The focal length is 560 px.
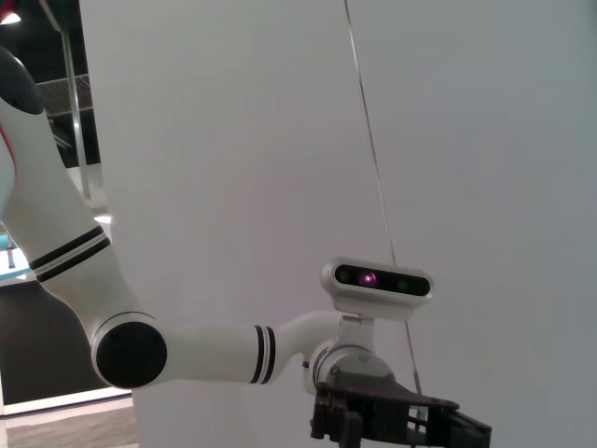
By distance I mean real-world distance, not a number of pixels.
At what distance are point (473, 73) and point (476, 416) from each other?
0.474 m

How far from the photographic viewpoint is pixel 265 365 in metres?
0.584

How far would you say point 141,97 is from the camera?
2.689 ft

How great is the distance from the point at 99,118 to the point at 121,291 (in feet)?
1.268

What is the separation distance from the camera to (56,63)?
2765 mm

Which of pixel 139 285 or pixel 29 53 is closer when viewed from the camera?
pixel 139 285

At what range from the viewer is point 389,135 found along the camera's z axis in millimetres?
799

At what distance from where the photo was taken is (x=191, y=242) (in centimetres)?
80.1

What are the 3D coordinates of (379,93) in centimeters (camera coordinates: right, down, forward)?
(10.5, -18.7, 80.3)

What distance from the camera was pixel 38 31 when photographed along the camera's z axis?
2.772 meters

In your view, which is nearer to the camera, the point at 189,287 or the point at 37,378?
the point at 189,287

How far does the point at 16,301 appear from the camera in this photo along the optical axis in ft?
7.769

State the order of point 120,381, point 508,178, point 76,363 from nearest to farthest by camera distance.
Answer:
point 120,381
point 508,178
point 76,363

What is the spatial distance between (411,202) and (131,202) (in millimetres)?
397

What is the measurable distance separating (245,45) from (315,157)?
0.191m

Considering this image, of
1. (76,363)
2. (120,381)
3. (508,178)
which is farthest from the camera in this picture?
(76,363)

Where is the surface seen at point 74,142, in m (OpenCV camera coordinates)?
(-1.131, -0.408, 2.794)

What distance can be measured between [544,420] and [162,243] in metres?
0.582

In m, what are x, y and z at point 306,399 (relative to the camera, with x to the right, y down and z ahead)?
(0.002, 0.242, 0.790)

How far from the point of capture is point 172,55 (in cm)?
82.1

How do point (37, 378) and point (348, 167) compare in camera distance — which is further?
point (37, 378)

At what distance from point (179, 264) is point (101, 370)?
0.989 ft

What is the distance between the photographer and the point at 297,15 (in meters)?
0.815
